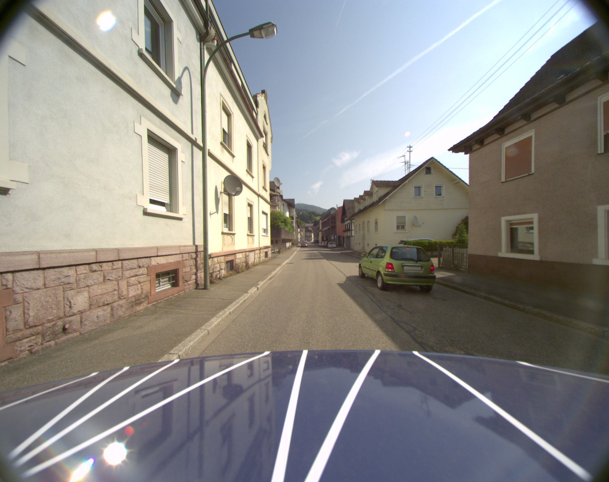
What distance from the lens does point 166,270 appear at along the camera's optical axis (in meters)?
5.20

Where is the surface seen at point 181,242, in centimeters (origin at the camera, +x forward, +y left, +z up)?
(583, 339, 2)

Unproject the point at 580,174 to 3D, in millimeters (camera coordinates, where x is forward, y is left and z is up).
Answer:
(5587, -7173, 1790)

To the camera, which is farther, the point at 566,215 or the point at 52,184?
the point at 566,215

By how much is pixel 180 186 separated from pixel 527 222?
1083cm

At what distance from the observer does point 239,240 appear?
412 inches

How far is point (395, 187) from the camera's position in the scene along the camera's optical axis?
19.4m

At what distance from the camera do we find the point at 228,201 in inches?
376

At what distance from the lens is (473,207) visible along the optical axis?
9.17 meters

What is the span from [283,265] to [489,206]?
1123 centimetres

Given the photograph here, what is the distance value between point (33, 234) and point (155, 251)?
2.14 meters

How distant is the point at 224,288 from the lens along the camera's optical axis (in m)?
7.32

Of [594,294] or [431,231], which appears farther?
[431,231]

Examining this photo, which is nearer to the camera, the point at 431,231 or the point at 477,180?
the point at 477,180

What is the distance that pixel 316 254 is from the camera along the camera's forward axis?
24.7 meters

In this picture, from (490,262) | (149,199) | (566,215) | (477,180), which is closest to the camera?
(149,199)

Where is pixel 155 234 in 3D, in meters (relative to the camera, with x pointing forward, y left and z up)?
(4.89, 3.43, 0.20)

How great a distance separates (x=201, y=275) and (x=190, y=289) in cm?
67

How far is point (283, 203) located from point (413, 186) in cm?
3565

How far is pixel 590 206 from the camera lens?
17.8 feet

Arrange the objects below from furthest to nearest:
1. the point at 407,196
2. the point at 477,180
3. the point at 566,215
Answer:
the point at 407,196, the point at 477,180, the point at 566,215

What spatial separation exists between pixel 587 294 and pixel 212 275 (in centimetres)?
1068

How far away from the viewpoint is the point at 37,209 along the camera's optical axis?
279 centimetres
